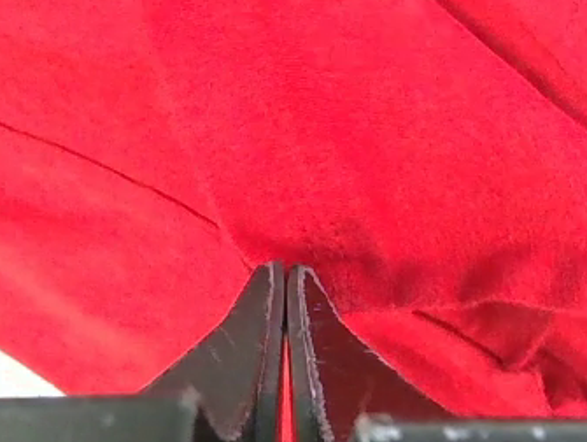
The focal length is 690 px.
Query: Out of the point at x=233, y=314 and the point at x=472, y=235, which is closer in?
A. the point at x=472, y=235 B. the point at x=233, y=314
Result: B
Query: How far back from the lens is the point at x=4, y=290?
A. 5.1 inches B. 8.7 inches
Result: B
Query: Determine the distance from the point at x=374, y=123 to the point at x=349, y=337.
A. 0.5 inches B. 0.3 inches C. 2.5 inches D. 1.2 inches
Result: C
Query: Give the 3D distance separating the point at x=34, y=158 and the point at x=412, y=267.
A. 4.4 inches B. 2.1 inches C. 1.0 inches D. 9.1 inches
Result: A
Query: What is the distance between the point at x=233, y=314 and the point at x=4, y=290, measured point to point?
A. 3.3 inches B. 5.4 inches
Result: B
